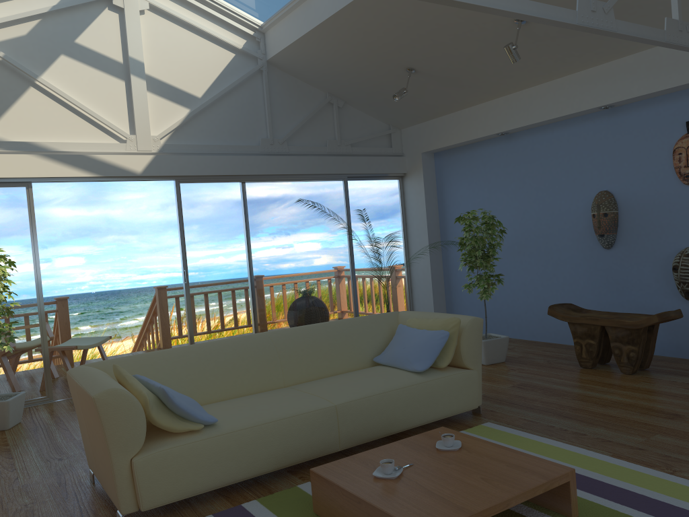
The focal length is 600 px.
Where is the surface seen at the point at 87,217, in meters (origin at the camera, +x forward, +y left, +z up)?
(11.66, 5.03, 0.80)

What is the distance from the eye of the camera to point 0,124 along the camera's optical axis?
518 centimetres

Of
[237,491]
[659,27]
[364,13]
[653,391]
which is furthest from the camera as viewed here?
[364,13]

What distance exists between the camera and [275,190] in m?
6.57

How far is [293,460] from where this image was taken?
310 cm

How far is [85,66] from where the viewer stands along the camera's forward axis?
5.57 meters

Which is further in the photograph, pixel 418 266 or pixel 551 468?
pixel 418 266

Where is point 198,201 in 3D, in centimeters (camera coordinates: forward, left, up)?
(610, 149, 58)

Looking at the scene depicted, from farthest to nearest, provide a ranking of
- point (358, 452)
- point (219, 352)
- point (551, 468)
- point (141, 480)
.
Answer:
1. point (219, 352)
2. point (358, 452)
3. point (141, 480)
4. point (551, 468)

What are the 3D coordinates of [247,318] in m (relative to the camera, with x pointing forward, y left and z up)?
(6.36, 1.04, -0.63)

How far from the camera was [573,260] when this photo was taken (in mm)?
5802

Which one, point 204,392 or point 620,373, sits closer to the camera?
point 204,392

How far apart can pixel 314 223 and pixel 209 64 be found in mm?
2032

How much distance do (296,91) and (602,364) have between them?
168 inches

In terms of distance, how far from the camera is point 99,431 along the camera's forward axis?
2.72m

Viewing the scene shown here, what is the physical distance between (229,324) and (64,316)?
238 centimetres

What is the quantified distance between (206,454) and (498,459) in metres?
1.36

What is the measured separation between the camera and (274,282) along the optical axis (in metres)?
6.54

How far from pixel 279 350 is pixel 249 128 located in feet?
10.9

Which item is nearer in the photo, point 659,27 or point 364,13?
point 659,27

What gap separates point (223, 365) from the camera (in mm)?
3620

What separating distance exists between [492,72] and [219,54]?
9.26 ft

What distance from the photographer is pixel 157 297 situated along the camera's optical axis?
7837mm
